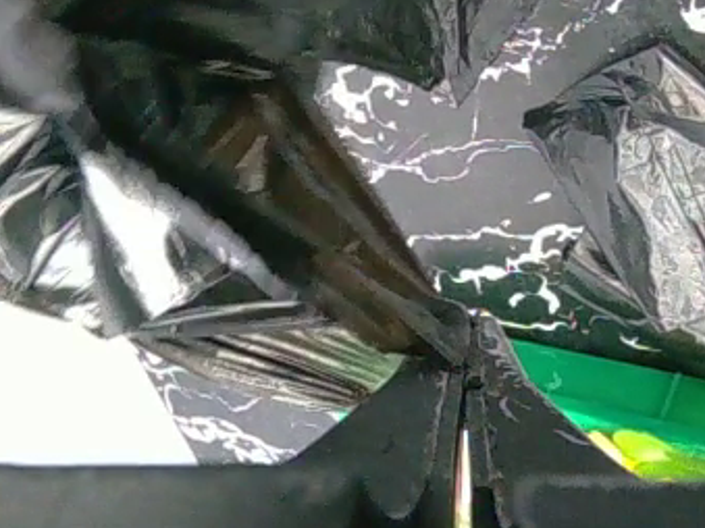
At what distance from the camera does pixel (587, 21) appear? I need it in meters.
0.333 m
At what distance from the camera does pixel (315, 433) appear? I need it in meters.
0.089 m
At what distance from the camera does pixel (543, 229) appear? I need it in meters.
0.404 m
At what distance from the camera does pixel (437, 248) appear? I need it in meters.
0.452 m
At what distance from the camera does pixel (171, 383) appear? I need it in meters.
0.698 m
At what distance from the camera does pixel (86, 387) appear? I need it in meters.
0.677 m
